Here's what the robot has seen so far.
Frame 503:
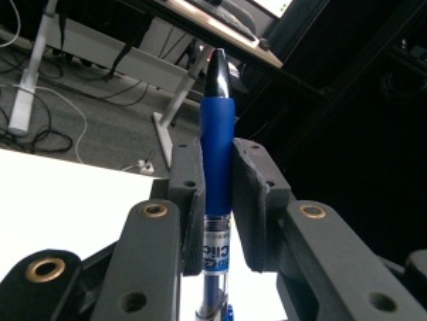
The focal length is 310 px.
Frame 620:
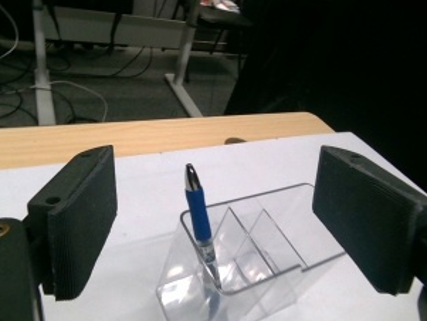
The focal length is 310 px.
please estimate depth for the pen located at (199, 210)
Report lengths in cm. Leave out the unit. 19.3
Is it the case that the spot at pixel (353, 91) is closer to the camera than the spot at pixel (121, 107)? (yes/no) yes
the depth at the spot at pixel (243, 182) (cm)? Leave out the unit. 40.1
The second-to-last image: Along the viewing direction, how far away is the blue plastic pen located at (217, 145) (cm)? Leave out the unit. 10.3
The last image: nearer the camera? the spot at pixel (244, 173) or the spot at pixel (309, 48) spot at pixel (244, 173)
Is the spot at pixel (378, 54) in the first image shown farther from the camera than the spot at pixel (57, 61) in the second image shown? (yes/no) no
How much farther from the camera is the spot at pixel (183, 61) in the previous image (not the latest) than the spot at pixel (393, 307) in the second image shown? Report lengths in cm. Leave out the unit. 178.9
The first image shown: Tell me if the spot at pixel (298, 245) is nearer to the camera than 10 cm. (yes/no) yes
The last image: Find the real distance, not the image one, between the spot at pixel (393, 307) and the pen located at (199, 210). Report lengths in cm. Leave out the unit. 26.1
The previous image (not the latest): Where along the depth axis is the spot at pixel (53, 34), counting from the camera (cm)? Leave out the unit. 130.9
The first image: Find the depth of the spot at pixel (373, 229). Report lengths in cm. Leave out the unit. 121.4
